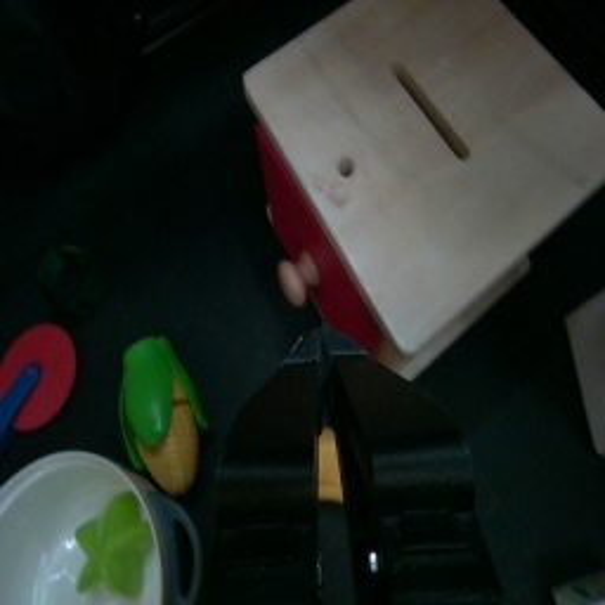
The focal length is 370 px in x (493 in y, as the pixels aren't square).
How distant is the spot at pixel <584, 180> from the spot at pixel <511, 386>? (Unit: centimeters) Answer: 12.7 centimeters.
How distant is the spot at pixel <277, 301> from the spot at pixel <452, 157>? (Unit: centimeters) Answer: 15.6 centimeters.
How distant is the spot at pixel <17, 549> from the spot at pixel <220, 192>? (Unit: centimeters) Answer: 23.6 centimeters.
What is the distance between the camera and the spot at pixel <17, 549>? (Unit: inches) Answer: 8.7 inches.
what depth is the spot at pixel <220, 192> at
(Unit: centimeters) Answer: 33.2 centimeters.
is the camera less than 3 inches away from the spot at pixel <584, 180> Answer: No.
